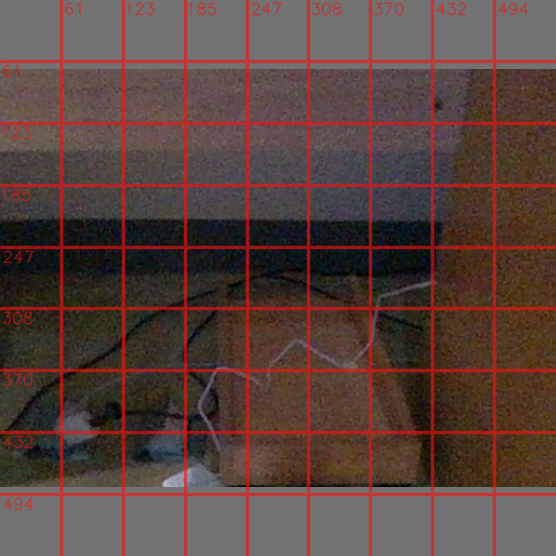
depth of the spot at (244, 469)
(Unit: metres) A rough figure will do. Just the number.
0.88

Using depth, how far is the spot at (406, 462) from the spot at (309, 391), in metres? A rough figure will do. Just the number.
0.18

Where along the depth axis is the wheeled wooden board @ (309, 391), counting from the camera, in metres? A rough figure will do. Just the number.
1.01

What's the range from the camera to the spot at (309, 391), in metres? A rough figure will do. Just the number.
1.01

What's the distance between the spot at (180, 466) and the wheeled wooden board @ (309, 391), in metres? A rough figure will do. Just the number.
0.21

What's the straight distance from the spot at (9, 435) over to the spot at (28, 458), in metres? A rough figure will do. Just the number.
0.06

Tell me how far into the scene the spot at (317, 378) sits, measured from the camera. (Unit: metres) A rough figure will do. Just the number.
1.04

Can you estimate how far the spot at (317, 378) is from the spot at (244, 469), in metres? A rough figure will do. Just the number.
0.21

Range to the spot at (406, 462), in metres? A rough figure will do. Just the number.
0.90

